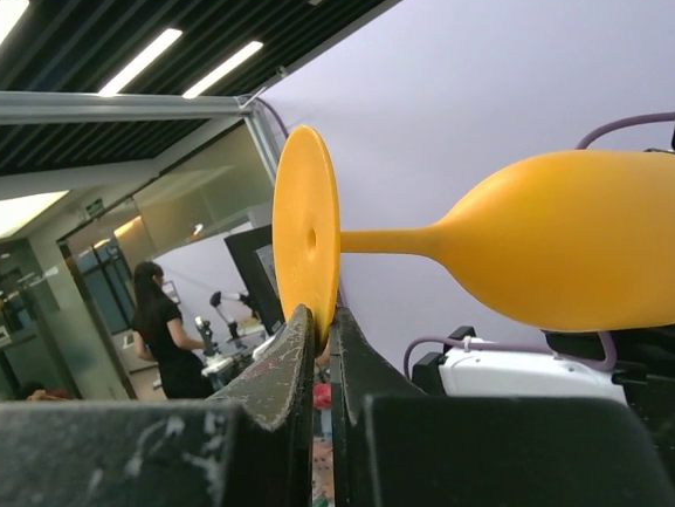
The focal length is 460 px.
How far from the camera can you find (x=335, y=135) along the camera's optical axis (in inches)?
35.48

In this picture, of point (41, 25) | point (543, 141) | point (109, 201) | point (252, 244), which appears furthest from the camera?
point (109, 201)

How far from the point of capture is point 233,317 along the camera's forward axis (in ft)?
13.004

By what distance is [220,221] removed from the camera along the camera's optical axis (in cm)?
432.0

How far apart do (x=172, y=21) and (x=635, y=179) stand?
3.030 meters

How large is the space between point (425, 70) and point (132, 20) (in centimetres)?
236.3

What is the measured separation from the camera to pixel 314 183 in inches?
5.35

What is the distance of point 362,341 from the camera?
0.109m

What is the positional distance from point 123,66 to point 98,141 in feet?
4.337

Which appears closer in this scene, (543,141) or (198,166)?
(543,141)

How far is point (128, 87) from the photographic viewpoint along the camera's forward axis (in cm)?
326.6

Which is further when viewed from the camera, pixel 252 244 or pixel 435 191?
pixel 252 244

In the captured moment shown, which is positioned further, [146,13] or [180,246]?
[180,246]

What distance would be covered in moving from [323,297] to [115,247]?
529.4 cm

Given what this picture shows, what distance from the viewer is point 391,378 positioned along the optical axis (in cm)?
8.6

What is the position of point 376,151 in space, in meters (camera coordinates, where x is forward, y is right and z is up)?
(0.866, 0.073, 0.193)

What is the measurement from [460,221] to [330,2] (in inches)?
139.73

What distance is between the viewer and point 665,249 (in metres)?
0.155

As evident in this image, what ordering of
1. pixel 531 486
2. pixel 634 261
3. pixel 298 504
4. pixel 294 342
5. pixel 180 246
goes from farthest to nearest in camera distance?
pixel 180 246
pixel 634 261
pixel 294 342
pixel 298 504
pixel 531 486

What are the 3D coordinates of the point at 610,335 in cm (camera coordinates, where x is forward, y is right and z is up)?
(34.0, 20.4, -6.1)

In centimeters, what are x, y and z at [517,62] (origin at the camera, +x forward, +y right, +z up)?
(70.6, 28.1, 29.8)

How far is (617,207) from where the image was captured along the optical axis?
15.2cm

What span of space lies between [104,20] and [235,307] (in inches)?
91.51
